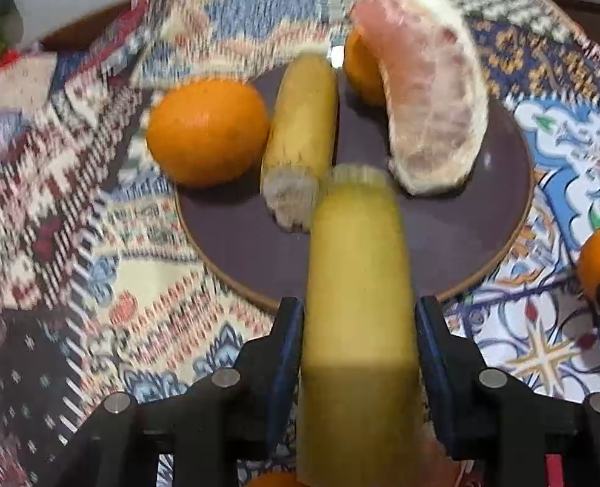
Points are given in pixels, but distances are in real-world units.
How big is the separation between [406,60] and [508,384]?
5.90 inches

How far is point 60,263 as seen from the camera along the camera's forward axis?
178 millimetres

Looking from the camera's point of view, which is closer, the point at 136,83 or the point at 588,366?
the point at 588,366

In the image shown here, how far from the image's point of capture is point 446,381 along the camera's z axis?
7.7cm

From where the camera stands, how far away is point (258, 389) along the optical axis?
8.3 centimetres

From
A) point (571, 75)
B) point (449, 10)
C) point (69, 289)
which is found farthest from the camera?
point (571, 75)

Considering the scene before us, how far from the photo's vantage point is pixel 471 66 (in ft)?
0.50

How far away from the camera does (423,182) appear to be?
17.3cm

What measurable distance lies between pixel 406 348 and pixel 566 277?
11.2 cm

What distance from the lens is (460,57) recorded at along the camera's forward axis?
149mm

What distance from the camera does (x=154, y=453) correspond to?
73mm

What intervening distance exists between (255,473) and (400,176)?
154 millimetres

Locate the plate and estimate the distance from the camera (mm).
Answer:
[482,217], 165 mm

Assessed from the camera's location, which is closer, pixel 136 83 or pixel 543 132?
pixel 543 132

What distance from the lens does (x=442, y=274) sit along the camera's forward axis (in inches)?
5.96

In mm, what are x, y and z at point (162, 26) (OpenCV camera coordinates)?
(-134, -191, 284)

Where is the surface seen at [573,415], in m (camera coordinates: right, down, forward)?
(0.057, 0.040, 0.059)

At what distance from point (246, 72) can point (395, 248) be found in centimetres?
20.9
